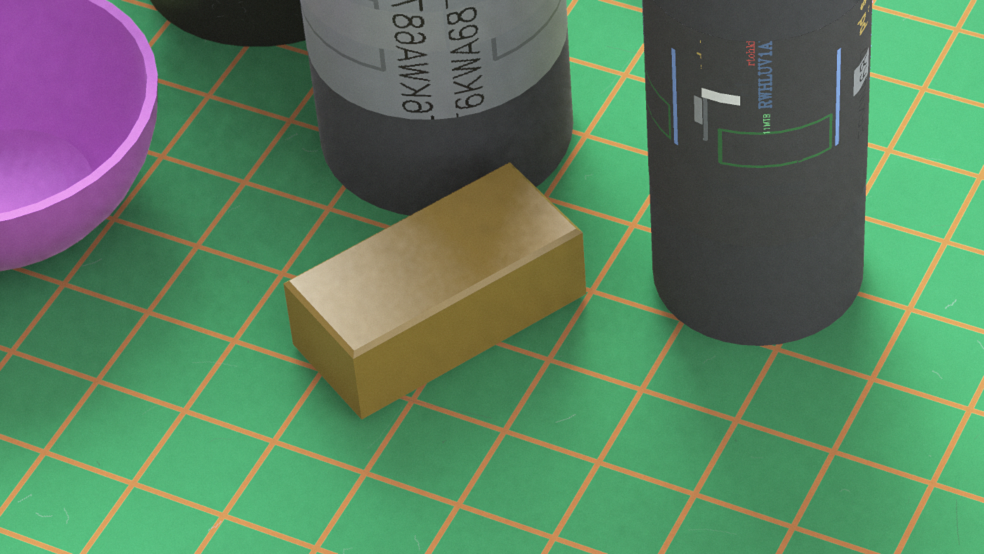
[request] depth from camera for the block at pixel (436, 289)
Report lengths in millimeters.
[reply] 885
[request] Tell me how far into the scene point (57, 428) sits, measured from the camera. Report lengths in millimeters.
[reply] 896
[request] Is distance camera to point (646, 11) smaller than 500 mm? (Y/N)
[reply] N
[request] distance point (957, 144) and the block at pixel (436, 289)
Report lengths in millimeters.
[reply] 171
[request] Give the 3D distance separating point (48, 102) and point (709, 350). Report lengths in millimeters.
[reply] 218
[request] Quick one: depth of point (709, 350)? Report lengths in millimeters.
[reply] 901
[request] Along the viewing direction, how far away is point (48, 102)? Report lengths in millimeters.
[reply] 971
